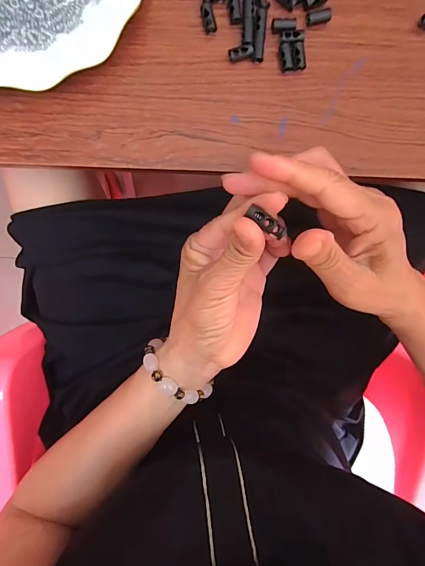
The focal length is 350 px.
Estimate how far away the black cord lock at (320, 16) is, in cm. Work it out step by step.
Edge pixels: (305, 18), (332, 15)
Actual size ≈ 2.1 cm
Apparent size = √((332 − 305)² + (18 − 15)²) = 27 px
Depth = focal length × actual size ÷ apparent size = 350 × 2.1 ÷ 27 = 27.2 cm
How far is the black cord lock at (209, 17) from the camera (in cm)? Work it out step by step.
Edge pixels: (204, 0), (211, 33)
Actual size ≈ 2.6 cm
Apparent size = √((211 − 204)² + (33 − 0)²) = 34 px
Depth = focal length × actual size ÷ apparent size = 350 × 2.6 ÷ 34 = 26.8 cm
